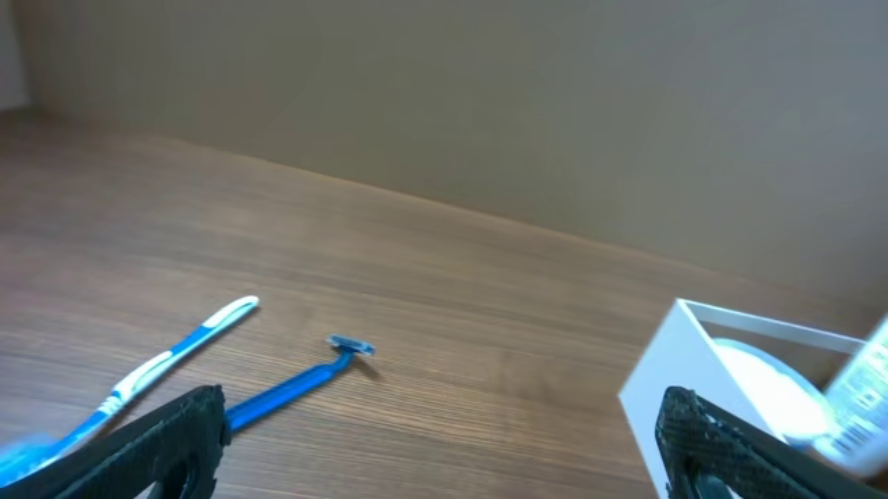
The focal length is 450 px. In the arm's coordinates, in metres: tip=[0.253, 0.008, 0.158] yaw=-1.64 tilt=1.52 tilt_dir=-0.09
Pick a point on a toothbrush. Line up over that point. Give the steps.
Toothbrush: pixel (25, 456)
Where the gripper would land: below the picture
Offset right in the picture ≈ -0.169 m
Offset up in the picture ≈ 0.075 m
Picture right, in the arm's axes = (cos(yaw), sin(yaw)) = (cos(-1.64), sin(-1.64)) = (-0.069, -0.998)
Picture up, in the arm's axes = (-sin(yaw), cos(yaw)) = (0.998, -0.069)
Move = offset right × picture right + offset up × picture up = -0.169 × (-0.069, -0.998) + 0.075 × (0.998, -0.069) = (0.087, 0.163) m
New position = tip + move = (0.253, 0.008) + (0.087, 0.163) = (0.340, 0.171) m
Length of the move = √(0.087² + 0.163²) = 0.185 m
Lined up before moving (within 0.02 m)? 0.185 ≥ 0.02, so no
